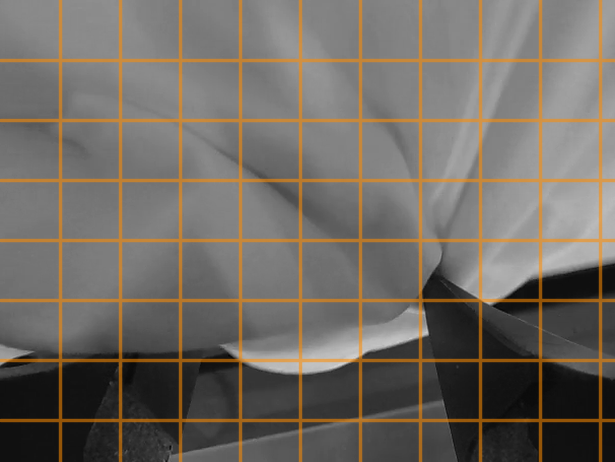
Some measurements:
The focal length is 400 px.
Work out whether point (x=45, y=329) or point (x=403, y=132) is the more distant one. Point (x=403, y=132)
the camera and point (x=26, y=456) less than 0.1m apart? Yes
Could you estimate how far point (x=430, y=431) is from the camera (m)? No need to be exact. 0.34m
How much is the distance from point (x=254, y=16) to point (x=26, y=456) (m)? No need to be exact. 0.09m
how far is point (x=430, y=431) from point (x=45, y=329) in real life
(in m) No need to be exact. 0.33m
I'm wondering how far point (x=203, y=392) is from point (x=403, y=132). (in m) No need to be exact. 0.19m
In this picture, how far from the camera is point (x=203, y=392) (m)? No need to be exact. 0.23m
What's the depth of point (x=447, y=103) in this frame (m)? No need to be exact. 0.11m
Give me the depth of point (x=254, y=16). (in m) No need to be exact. 0.09m
